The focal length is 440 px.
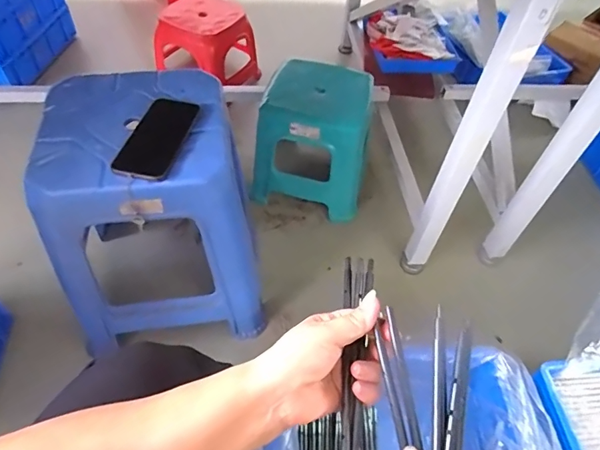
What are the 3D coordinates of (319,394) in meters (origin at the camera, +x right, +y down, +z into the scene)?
(0.016, 0.137, 0.356)

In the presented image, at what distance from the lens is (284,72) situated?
3.349 ft

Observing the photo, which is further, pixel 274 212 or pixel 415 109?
pixel 415 109

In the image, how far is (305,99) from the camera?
0.97 meters

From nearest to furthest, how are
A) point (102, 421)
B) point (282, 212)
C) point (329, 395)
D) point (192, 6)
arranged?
point (102, 421) → point (329, 395) → point (282, 212) → point (192, 6)

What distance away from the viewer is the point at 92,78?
0.72 meters

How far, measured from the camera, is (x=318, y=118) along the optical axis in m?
0.95

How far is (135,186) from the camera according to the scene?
1.951 feet

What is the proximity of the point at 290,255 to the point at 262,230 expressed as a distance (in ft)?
0.30

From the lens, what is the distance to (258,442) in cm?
33.6

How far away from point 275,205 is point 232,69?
50.8 cm

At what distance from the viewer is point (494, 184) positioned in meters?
0.98

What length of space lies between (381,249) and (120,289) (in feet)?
2.07

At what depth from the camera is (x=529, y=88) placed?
1.36m

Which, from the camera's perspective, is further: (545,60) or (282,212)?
(545,60)

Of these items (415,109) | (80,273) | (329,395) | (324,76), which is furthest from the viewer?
(415,109)

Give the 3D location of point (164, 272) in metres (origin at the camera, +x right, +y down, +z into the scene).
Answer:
(-0.323, 0.113, 1.045)

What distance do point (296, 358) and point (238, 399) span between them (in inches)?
2.10

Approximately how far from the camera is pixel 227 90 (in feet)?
3.82

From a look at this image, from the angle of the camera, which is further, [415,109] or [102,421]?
[415,109]

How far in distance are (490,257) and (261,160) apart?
1.909 feet

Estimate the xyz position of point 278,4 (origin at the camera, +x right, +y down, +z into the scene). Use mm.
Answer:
(-78, -781, 1560)

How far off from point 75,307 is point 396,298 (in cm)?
68.1
